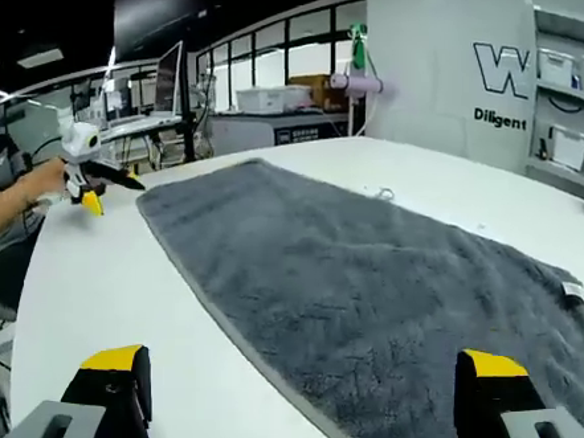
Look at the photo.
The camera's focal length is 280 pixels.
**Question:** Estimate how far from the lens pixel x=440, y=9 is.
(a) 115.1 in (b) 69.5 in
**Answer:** b

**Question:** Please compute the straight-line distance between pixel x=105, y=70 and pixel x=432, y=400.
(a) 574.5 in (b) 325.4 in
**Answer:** b

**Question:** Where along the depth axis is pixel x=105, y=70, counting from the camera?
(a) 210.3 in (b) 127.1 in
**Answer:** a

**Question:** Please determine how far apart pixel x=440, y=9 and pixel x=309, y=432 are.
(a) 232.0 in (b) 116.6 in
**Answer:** b

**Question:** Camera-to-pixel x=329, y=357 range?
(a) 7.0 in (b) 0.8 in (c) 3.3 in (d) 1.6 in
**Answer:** a

